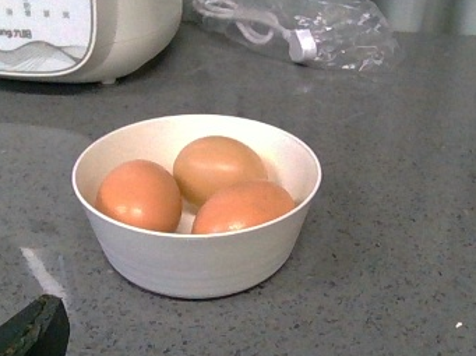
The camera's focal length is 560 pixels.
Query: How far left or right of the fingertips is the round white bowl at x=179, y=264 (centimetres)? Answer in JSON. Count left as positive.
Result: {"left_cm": 3.3}
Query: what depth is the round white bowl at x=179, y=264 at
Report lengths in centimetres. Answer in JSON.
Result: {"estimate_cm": 23.2}
